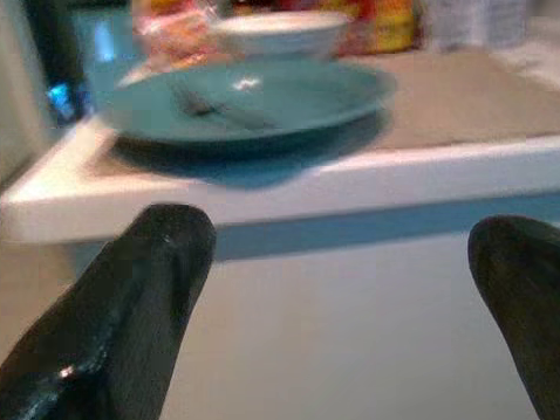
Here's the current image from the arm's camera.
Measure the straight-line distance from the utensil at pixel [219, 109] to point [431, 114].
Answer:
16.0 cm
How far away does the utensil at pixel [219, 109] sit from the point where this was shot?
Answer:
35.9 cm
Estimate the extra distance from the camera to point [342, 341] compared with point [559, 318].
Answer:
26.9 cm
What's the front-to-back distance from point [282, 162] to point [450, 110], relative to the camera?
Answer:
8.2 cm
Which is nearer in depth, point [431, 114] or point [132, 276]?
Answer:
point [132, 276]
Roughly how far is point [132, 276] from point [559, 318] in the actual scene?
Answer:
6.5 cm
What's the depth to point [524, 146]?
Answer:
29.3 cm
